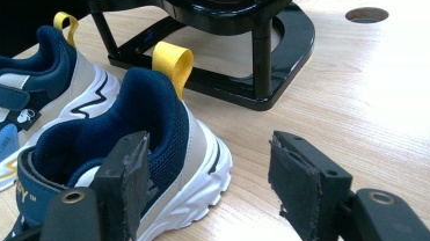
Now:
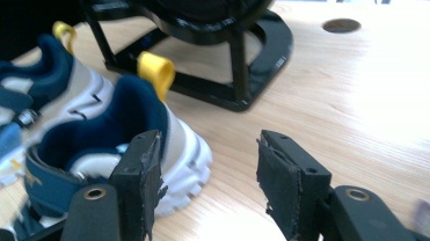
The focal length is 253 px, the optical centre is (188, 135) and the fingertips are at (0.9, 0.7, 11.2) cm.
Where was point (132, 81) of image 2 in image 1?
[145, 74]
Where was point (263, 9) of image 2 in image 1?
out of view
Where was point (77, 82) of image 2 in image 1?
[79, 78]
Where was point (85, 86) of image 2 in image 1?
[88, 82]
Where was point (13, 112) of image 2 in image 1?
[7, 111]
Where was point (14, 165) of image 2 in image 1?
[9, 168]
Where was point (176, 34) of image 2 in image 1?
[191, 22]
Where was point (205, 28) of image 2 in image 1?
[226, 14]
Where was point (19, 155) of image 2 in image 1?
[15, 158]
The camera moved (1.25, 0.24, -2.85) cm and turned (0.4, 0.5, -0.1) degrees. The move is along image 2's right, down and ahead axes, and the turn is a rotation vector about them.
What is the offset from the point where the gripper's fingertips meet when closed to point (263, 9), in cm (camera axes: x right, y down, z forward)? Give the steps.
Match in image 1: out of view, so can't triangulate
Depth by eye ≈ 22.2 cm
Right of the camera = (x - centre x) × depth / focal length = (263 - 188) × 22.2 / 253 = 6.6 cm
Down from the camera = (y - centre y) × depth / focal length = (9 - 135) × 22.2 / 253 = -11.1 cm
From the fingertips = (right, down, depth) - fingertips = (6.6, -11.1, 22.2) - (0.9, 0.7, 11.2) = (5.7, -11.8, 11.0) cm
Would closing now pinch that exact spot? no
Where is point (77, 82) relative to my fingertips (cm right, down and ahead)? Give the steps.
Match in image 1: (79, 78)
Lens distortion: small
Without the rotation = (79, 78) rotated by (-0.4, -0.5, 0.1) degrees = (77, 79)
Disparity in y = 79 - 82 = -3 px, too small to triangulate
Depth by eye ≈ 30.3 cm
Right of the camera = (x - centre x) × depth / focal length = (77 - 188) × 30.3 / 253 = -13.3 cm
Down from the camera = (y - centre y) × depth / focal length = (82 - 135) × 30.3 / 253 = -6.3 cm
From the fingertips = (right, down, depth) - fingertips = (-13.3, -6.3, 30.3) - (0.9, 0.7, 11.2) = (-14.2, -7.0, 19.1) cm
Would closing now pinch that exact spot? no
